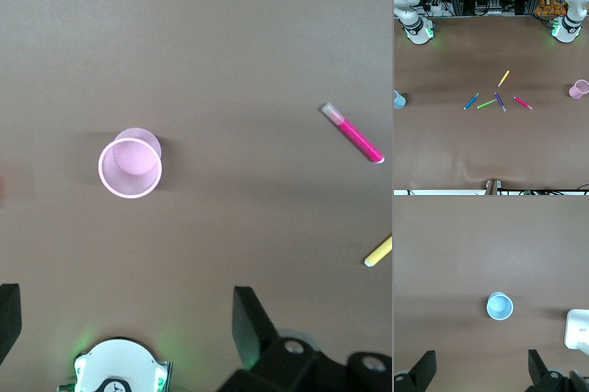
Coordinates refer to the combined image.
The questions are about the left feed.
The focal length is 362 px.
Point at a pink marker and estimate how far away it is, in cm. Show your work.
Position in the image: (352, 133)
Endpoints: (324, 105), (381, 163)
Apparent size = sqrt((381 - 324)^2 + (163 - 105)^2) = 81 px
Physical size: about 13.3 cm
Distance from the camera = focal length * physical size / apparent size = 362 * 13.3 / 81 = 59.4 cm
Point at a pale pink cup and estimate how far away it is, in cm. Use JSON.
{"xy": [102, 169], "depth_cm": 51.6}
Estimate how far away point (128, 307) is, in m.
0.69
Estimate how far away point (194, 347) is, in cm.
70.7
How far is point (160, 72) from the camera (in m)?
0.56
